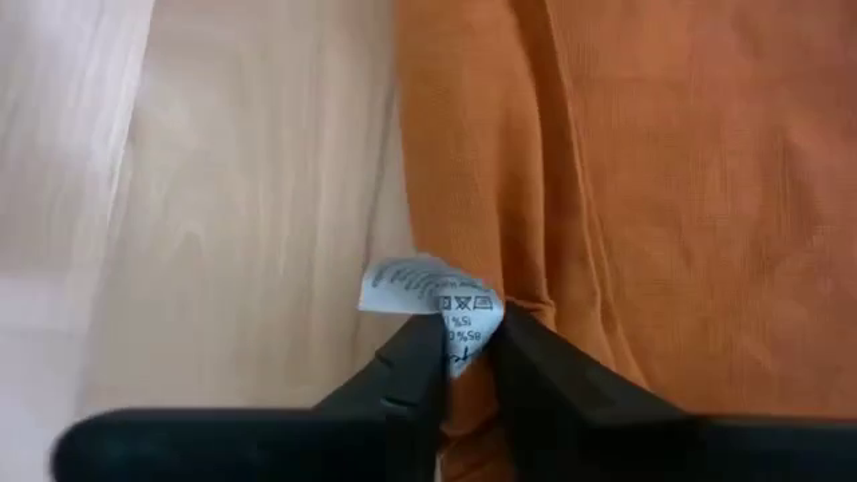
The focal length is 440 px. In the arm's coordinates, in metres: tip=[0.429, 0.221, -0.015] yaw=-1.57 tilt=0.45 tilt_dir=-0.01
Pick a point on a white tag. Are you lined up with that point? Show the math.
White tag: at (461, 340)
Where the gripper would land: (472, 315)
Error right in the picture ~ -0.005 m
Error up in the picture ~ -0.004 m
Picture right, in the arm's axes = (cos(yaw), sin(yaw)) = (cos(-1.57), sin(-1.57)) = (0.001, -1.000)
Picture up, in the arm's axes = (-sin(yaw), cos(yaw)) = (1.000, 0.001)
Move = error right * picture right + error up * picture up = -0.005 * (0.001, -1.000) + (-0.004) * (1.000, 0.001) = (-0.004, 0.005) m
New position = tip + move = (0.429, 0.221) + (-0.004, 0.005) = (0.425, 0.226) m
Distance to move = sqrt((-0.004)**2 + 0.005**2) = 0.006 m
Lined up (within 0.02 m)? 0.006 < 0.02, so yes
